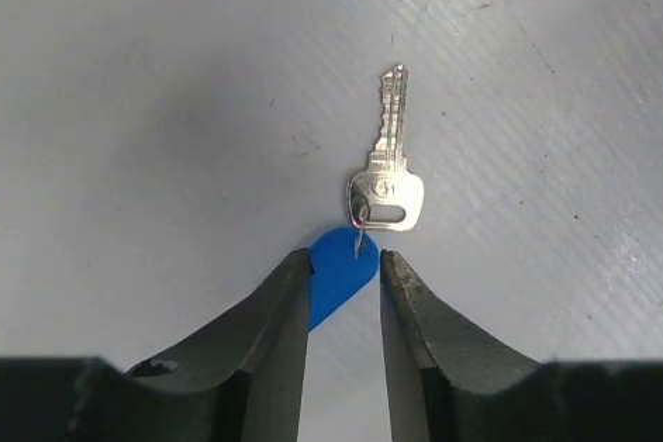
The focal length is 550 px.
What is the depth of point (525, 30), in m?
0.161
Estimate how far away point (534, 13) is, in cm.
16.0
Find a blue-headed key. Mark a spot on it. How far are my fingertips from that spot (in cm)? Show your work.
Where the fingertips would meet: at (343, 260), depth ≈ 14.9 cm
Blue-headed key: at (335, 275), depth ≈ 17.8 cm
Ahead = object depth - fingertip depth = 17.8 - 14.9 = 2.9 cm
Right of the fingertips ≈ -0.3 cm
Down from the fingertips ≈ 0.8 cm
Total distance = √(ahead² + right² + down²) = √(2.9² + (-0.3)² + 0.8²) = 3.0 cm
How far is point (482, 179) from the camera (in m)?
0.174
